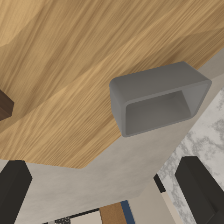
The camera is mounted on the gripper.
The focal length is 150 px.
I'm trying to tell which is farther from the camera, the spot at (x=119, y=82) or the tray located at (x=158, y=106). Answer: The tray located at (x=158, y=106)
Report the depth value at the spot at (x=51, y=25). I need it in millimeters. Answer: 135 millimeters
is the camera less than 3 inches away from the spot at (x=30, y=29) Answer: No
